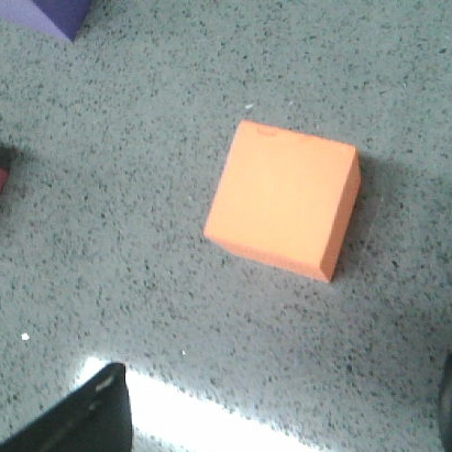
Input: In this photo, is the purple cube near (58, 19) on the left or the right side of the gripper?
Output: Left.
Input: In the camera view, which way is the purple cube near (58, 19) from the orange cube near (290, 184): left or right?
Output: Left.
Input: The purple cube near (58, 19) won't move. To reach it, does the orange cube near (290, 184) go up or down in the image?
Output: Up.
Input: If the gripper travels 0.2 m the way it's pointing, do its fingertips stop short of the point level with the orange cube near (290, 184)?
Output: No.
